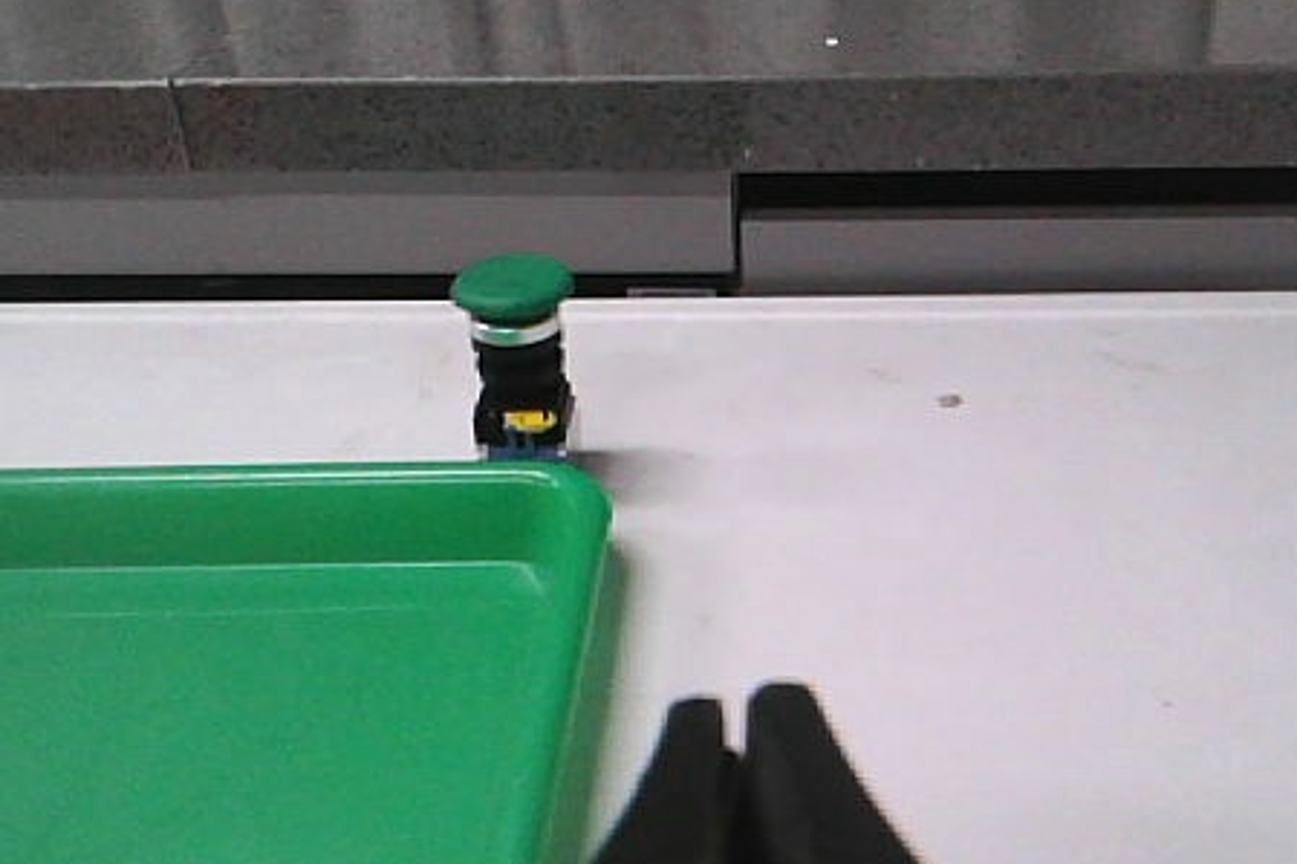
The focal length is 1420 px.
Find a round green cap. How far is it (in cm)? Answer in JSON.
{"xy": [518, 287], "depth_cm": 44.1}
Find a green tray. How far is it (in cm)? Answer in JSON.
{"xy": [197, 755], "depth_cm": 37.2}
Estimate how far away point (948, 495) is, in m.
0.470
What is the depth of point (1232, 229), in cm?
59.3
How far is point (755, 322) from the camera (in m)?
0.588
